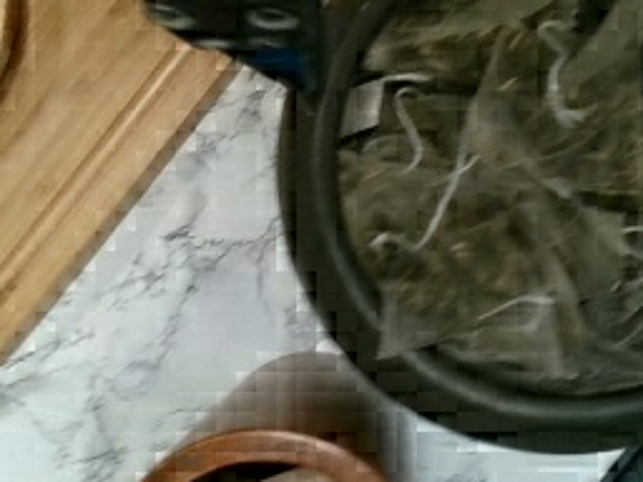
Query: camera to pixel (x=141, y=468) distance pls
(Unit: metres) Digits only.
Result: 0.357
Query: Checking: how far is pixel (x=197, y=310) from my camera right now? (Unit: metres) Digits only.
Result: 0.356
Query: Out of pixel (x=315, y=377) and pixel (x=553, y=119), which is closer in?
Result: pixel (x=553, y=119)
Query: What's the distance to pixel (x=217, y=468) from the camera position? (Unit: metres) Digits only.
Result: 0.210
